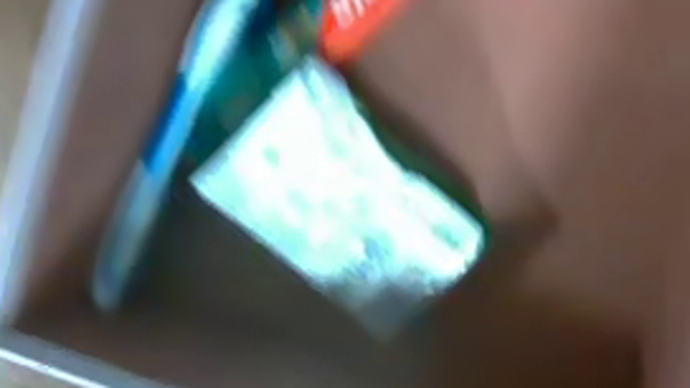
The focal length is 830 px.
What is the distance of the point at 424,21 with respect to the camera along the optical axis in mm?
297

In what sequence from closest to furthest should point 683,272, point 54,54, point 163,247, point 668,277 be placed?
point 54,54 → point 683,272 → point 668,277 → point 163,247

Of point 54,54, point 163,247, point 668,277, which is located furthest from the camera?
point 163,247

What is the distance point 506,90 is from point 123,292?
0.497 feet

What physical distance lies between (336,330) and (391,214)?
62 millimetres

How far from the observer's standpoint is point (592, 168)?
28.9 cm

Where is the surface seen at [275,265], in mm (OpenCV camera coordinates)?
(-24, 26, 317)

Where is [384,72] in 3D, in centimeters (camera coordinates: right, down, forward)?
(1.5, -4.5, 30.2)

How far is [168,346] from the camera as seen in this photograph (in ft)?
0.963

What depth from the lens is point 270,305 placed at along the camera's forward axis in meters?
0.319

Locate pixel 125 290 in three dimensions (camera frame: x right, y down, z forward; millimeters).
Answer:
(-74, 33, 304)

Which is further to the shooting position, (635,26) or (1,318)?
(635,26)

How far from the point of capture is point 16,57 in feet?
1.101

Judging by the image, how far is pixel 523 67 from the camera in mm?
291

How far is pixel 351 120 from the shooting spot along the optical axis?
0.267 meters

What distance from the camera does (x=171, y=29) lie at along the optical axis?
28.5 centimetres

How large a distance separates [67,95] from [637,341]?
0.676 ft

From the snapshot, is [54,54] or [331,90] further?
[331,90]

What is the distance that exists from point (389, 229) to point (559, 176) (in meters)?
0.067

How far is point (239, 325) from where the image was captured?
32.1 centimetres

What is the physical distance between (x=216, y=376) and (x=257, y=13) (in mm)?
124

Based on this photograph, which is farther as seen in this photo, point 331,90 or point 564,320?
point 564,320

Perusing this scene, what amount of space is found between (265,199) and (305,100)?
0.113 feet
